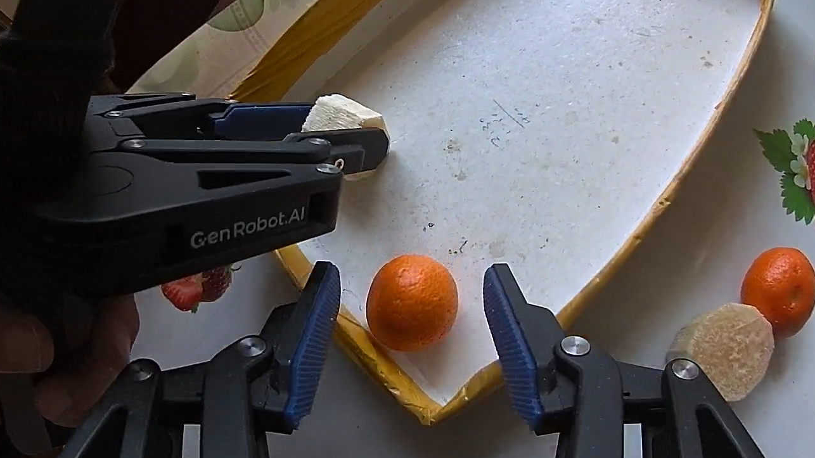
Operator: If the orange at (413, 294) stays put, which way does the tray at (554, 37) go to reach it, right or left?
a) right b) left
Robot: b
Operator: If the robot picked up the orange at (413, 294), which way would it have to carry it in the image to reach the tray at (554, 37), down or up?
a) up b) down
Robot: a
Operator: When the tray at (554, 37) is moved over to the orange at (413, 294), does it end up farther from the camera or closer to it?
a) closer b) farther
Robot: a
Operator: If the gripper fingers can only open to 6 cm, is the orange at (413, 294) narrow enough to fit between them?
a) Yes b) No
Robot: a
